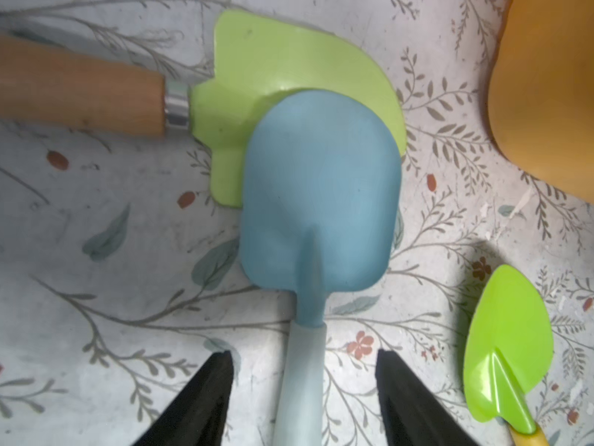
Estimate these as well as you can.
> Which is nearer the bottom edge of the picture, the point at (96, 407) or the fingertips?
The point at (96, 407)
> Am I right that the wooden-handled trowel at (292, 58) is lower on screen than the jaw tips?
No
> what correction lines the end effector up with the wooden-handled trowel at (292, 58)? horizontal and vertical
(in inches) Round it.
Left: 0 inches / up: 4 inches
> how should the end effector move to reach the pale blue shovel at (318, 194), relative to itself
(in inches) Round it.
Right: 0 inches / up: 2 inches / forward: 2 inches
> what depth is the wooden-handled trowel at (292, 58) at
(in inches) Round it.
4 inches
